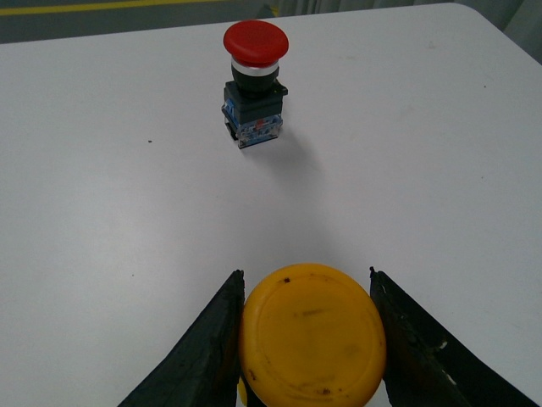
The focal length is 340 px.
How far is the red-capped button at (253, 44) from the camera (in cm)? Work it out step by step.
Real size ≈ 3.7 cm
Edges: (223, 44), (288, 44)
Apparent size = 288 − 223 = 65 px
Depth = focal length × real size / apparent size = 340 × 3.7 / 65 = 19.4 cm
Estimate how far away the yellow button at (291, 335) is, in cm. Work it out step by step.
Real size ≈ 3.5 cm
Edges: (240, 335), (384, 335)
Apparent size = 384 − 240 = 144 px
Depth = focal length × real size / apparent size = 340 × 3.5 / 144 = 8.3 cm
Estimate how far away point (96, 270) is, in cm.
18.6
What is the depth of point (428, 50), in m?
0.341
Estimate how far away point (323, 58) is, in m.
0.313
